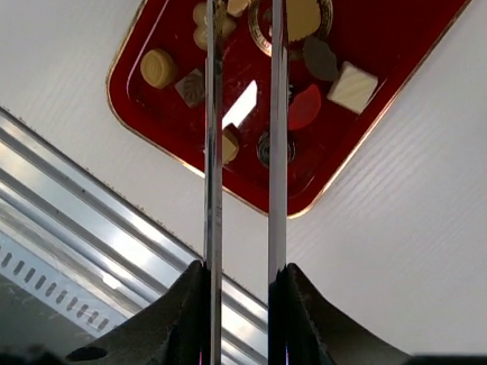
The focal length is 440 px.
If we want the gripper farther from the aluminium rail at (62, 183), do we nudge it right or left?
Right
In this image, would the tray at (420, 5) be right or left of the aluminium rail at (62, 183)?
Right
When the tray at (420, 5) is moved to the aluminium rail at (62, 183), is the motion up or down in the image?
Down
